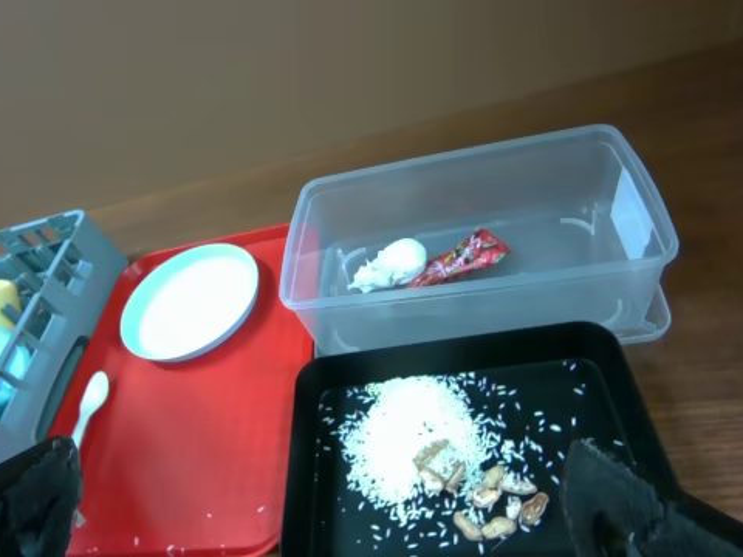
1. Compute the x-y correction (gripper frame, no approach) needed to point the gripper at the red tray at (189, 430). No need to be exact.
left by 13 cm, down by 28 cm
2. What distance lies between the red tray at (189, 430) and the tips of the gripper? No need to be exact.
45 cm
